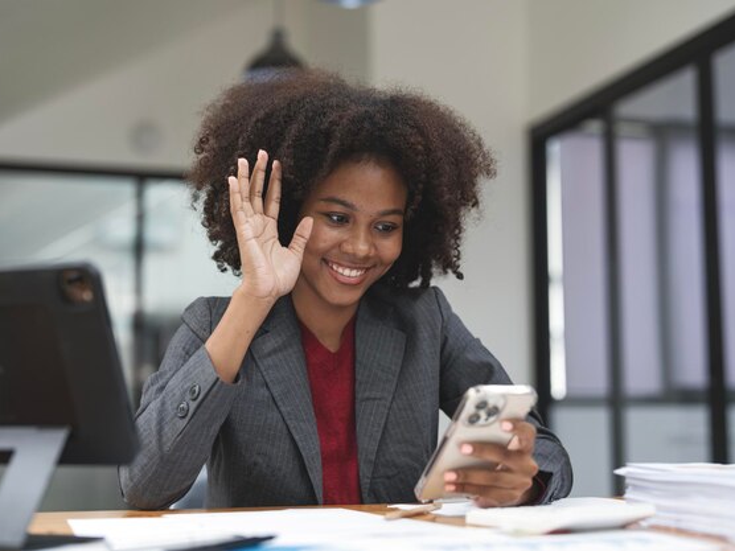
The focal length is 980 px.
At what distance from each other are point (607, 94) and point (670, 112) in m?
0.31

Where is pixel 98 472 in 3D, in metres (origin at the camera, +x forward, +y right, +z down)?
(5.87, -1.62, 1.18)

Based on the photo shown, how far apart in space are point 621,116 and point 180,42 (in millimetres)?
3017

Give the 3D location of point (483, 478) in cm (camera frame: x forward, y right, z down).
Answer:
(135, 16, 28)

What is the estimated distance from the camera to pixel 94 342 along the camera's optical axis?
104 centimetres

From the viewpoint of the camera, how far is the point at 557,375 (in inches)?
187

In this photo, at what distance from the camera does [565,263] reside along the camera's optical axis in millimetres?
4734

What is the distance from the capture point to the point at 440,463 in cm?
128

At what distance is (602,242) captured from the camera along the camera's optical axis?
4480 mm

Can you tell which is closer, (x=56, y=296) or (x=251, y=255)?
(x=56, y=296)

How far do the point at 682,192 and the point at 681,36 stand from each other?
649 mm

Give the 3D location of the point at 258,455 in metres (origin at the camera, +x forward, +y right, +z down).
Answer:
(1.61, -0.18, 0.30)

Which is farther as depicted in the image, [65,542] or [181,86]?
[181,86]

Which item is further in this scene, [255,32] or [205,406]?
[255,32]

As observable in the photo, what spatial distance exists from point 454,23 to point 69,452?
3.99 meters

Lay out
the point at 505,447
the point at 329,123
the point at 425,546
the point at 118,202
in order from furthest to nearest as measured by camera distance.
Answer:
the point at 118,202 > the point at 329,123 > the point at 505,447 > the point at 425,546

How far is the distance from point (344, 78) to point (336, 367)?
0.59m

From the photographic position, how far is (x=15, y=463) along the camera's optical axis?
3.50 feet

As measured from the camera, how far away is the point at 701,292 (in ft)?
12.4

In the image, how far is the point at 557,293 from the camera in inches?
187

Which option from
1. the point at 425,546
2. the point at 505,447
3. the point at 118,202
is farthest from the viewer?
the point at 118,202

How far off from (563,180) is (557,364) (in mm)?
896

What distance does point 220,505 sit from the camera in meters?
1.69
